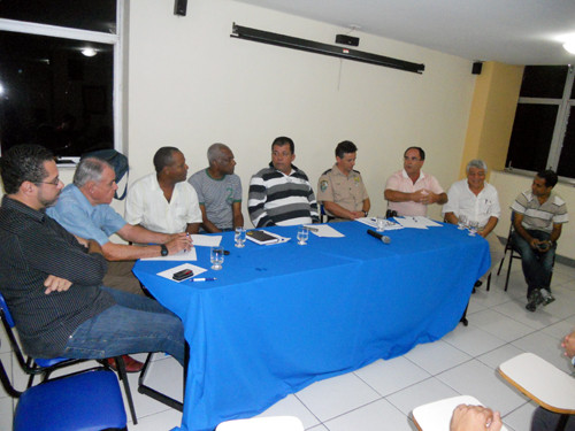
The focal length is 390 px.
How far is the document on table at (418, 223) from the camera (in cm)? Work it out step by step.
Endpoints: (399, 224), (440, 224)
Real span: about 36.1 cm
Span in pixels = 440 - 399 = 41 px
Distance = focal length * real span / span in pixels = 390 * 36.1 / 41 = 343.4 cm
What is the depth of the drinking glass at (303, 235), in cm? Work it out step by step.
Endpoints: (302, 226), (302, 245)
Real span: about 12.3 cm
Span in pixels = 245 - 226 = 19 px
Distance = focal length * real span / span in pixels = 390 * 12.3 / 19 = 252.5 cm
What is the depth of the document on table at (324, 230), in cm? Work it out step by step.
Endpoints: (304, 226), (344, 236)
Real span: about 30.6 cm
Span in pixels = sqrt((344 - 304)^2 + (236 - 226)^2) = 41 px
Distance = focal length * real span / span in pixels = 390 * 30.6 / 41 = 291.1 cm
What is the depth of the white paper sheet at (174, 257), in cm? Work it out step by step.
Endpoints: (141, 260), (195, 248)
Real span: about 30.7 cm
Span in pixels = sqrt((195 - 141)^2 + (260 - 248)^2) = 55 px
Distance = focal length * real span / span in pixels = 390 * 30.7 / 55 = 217.7 cm
